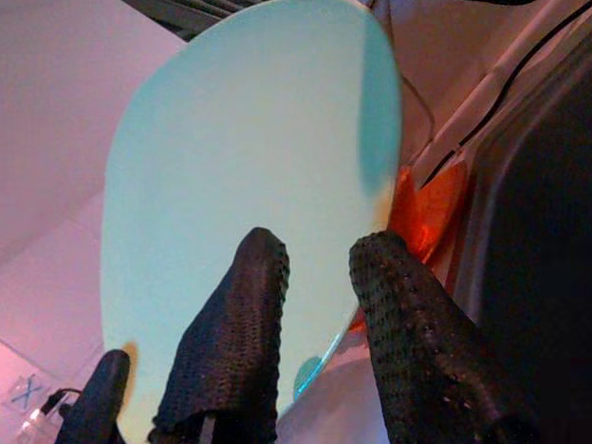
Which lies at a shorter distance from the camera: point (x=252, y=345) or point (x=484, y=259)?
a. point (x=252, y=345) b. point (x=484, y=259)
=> a.
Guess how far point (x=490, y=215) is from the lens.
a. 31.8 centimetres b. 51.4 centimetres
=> a.
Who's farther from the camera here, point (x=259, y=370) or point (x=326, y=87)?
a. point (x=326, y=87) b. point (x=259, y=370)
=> a.
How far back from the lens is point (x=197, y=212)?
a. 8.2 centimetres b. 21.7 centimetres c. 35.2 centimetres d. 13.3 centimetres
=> b.
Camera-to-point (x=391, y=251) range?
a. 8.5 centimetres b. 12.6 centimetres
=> a.
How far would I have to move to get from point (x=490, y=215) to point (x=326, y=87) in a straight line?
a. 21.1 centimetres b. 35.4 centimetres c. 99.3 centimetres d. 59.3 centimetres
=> a.
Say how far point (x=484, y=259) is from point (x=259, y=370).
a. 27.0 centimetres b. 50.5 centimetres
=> a.
